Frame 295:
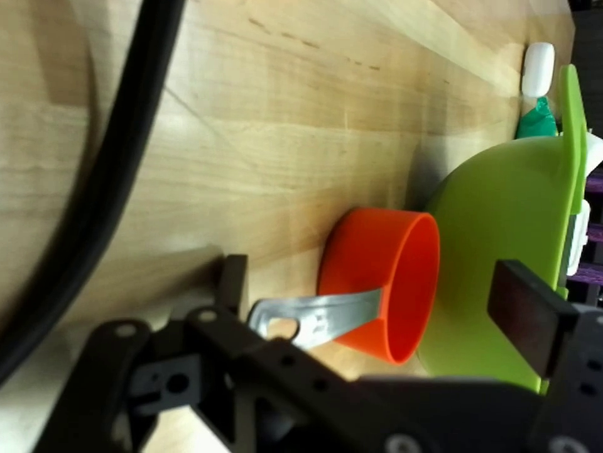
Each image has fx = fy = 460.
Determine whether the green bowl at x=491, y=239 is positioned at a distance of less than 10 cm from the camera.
nope
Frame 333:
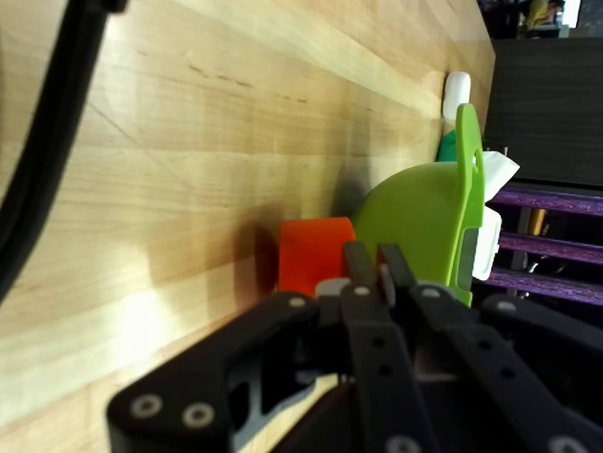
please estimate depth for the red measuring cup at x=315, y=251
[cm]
21.5 cm
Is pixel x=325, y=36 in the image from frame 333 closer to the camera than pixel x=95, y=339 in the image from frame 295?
nope
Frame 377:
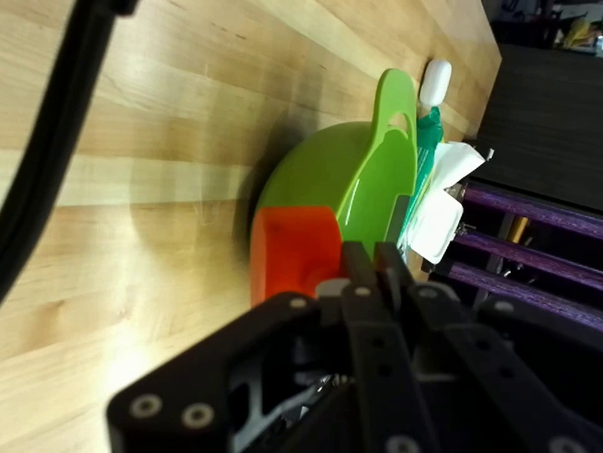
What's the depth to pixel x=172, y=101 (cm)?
26.1 cm
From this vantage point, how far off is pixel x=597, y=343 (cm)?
10.8 cm
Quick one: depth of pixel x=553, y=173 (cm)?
129.3 cm
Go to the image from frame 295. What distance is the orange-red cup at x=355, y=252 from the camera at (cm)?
20.4 cm
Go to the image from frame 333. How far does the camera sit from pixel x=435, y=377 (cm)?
10.4 cm
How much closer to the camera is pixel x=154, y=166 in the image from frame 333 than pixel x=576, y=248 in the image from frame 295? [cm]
44.6 cm
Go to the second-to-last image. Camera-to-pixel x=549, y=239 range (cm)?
107.5 cm
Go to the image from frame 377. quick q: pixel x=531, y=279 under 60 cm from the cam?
nope
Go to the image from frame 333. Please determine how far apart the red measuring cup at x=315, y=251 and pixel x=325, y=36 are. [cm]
13.7 cm
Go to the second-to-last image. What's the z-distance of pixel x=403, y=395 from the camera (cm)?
8.1 cm
